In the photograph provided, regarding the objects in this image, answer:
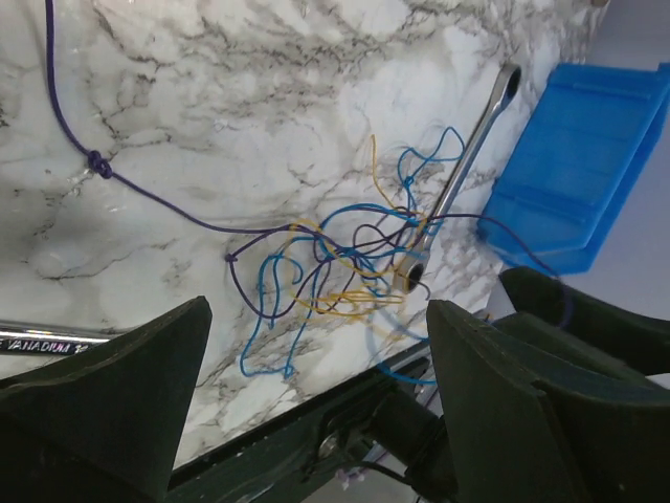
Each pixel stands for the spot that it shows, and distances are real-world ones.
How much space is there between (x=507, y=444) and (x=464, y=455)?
0.04 metres

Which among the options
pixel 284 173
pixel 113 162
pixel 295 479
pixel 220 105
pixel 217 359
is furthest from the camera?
pixel 295 479

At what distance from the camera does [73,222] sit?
0.515ft

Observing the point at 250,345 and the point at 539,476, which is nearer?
the point at 539,476

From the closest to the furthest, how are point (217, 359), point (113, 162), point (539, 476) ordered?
1. point (539, 476)
2. point (113, 162)
3. point (217, 359)

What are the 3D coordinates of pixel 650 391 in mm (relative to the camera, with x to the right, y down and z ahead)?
(54, 23, 71)

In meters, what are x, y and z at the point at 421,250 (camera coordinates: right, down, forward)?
(0.076, -0.005, 0.376)

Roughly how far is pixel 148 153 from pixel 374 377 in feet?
1.11

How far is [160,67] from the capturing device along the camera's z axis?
0.516 ft

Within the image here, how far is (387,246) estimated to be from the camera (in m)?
0.34

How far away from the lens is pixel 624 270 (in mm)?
551

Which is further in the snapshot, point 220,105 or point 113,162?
point 220,105

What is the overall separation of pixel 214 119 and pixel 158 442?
0.439 feet

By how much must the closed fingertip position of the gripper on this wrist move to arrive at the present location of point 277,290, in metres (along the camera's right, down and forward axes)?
(-0.032, 0.003, 0.114)

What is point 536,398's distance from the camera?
0.235 feet

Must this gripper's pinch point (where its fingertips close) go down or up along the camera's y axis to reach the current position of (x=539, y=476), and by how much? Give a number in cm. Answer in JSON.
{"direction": "down", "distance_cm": 2.0}

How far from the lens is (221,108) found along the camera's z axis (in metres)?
0.18

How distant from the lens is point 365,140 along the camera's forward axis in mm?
267

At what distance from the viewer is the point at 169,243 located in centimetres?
19.2

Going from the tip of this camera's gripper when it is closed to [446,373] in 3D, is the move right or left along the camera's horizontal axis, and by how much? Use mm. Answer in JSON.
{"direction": "right", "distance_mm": 42}

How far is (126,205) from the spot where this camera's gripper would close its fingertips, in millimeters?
93

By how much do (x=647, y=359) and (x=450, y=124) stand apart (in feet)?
0.72

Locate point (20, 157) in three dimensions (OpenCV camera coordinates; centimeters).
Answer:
(-10.7, -3.3, 13.6)

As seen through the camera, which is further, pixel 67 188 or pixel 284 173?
pixel 284 173

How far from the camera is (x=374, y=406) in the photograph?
440 mm

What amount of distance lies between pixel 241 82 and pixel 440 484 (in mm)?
365

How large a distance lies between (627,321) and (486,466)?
155mm
